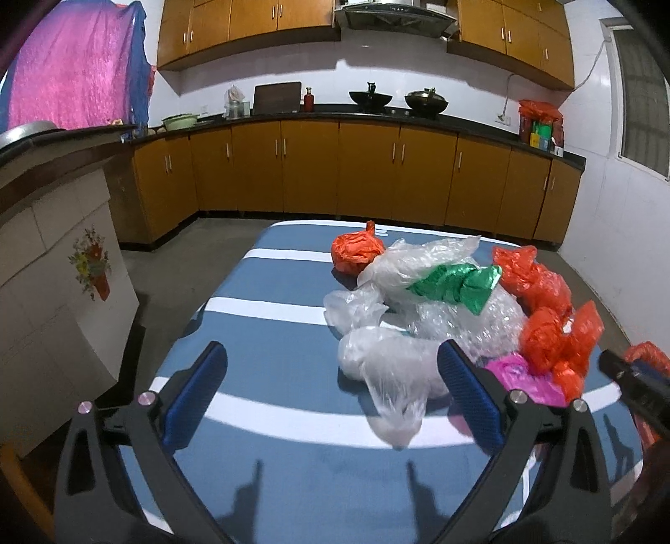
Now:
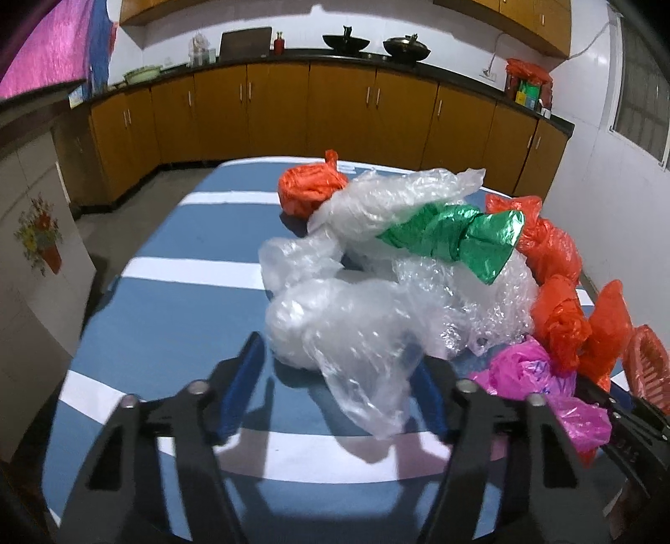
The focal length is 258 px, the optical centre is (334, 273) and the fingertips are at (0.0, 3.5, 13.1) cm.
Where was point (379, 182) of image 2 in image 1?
[407, 250]
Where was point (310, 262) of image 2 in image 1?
[365, 308]
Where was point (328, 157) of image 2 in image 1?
[368, 226]
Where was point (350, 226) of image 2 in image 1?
[388, 281]
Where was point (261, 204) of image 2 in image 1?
[316, 262]
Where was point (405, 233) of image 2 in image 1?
[425, 285]
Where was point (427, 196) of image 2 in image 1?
[439, 260]
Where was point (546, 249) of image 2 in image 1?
[537, 288]
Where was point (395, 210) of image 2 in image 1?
[418, 270]
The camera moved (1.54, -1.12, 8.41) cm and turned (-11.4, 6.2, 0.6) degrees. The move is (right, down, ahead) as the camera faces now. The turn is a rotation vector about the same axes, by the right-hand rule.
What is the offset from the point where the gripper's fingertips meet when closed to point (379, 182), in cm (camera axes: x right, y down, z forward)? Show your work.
Same point in image 1: (407, 250)
Lens distortion: too large to triangulate
Depth by eye ≈ 17.3 cm
Right of the camera ≈ 3.2 cm
Down from the camera ≈ -6.5 cm
From the fingertips = (right, down, depth) − fingertips = (3.2, -6.5, 17.3) − (0.0, 3.5, 13.1) = (3.2, -10.0, 4.2) cm
Would the fingertips close on that exact spot? no
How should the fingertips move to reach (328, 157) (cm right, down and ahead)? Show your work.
Same point in image 1: (368, 226)
Lens distortion: too large to triangulate
Depth by eye ≈ 26.3 cm
Right of the camera ≈ -0.6 cm
Down from the camera ≈ -12.9 cm
From the fingertips = (right, down, depth) − fingertips = (-0.6, -12.9, 26.3) − (0.0, 3.5, 13.1) = (-0.6, -16.4, 13.2) cm
Would the fingertips close on that exact spot? no
